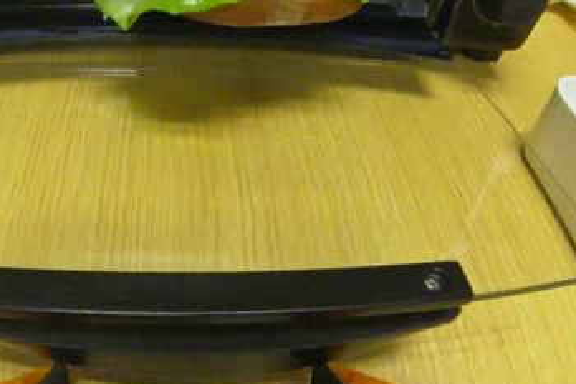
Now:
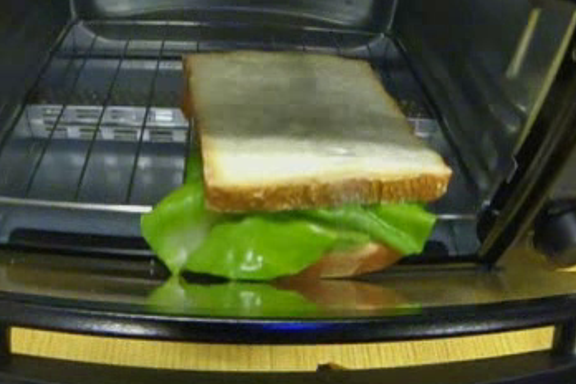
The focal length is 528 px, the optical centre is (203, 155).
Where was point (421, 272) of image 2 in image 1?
[371, 41]
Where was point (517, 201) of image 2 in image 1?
out of view
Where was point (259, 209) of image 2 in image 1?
out of view
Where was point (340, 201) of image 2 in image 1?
out of view
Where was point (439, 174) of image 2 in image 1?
out of view
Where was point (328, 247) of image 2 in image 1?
out of view
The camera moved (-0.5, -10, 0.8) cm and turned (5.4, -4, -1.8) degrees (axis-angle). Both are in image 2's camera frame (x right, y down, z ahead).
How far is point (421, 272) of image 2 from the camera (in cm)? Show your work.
Same point in image 1: (371, 41)
Lens distortion: too large to triangulate
Depth by eye ~ 22.0 cm
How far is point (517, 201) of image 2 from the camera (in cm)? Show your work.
Same point in image 1: out of view, so can't triangulate
Depth by eye ~ 19.3 cm
